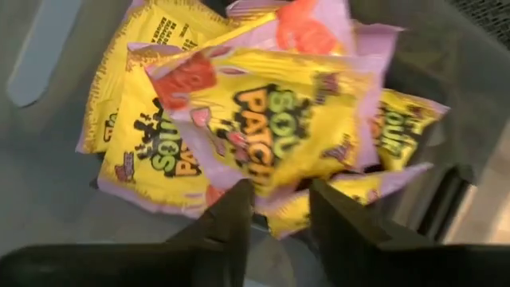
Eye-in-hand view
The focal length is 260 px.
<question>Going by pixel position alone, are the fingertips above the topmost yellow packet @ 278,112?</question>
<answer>No.</answer>
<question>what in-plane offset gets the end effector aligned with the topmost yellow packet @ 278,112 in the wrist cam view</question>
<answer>Left 0.2 centimetres and up 3.2 centimetres.</answer>
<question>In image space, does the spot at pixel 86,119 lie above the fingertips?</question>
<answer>Yes.</answer>
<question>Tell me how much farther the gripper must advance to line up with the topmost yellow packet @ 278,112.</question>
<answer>0.5 centimetres.</answer>
